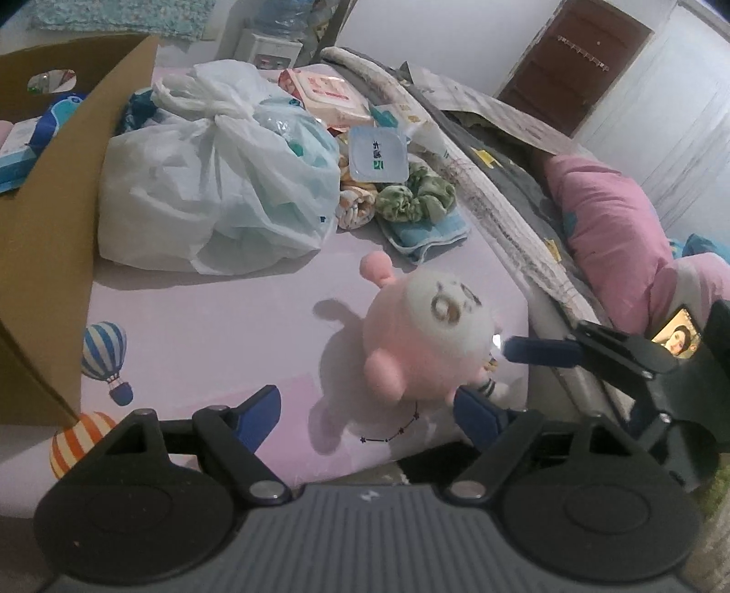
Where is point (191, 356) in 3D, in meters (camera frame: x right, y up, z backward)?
(-0.112, -0.027, -0.194)

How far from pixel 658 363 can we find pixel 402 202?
25.9cm

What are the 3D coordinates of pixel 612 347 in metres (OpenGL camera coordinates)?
(0.159, -0.022, -0.182)

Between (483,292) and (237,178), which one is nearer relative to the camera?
(237,178)

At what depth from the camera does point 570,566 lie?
0.035 meters

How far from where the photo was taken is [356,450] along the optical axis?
8.10 inches

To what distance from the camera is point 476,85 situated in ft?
7.294

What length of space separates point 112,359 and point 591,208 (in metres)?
0.672

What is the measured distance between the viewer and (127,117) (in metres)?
0.177

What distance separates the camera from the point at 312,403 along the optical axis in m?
0.213

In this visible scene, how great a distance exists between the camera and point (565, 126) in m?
2.063

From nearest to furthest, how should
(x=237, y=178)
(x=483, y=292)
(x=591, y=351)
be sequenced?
(x=591, y=351) < (x=237, y=178) < (x=483, y=292)

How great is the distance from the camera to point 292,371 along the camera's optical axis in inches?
8.62

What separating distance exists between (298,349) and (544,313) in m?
0.300

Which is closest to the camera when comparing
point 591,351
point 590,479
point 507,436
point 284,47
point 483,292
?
point 590,479

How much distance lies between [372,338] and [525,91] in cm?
304.6

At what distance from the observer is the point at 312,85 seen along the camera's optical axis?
1.357ft

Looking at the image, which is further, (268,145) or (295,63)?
(295,63)

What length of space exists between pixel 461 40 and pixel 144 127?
8.358ft

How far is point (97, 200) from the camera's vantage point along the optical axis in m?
0.167

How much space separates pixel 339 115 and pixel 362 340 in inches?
12.44

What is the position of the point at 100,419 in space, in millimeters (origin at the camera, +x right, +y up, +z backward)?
(-153, -60, -143)

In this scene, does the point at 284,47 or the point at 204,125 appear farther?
the point at 284,47
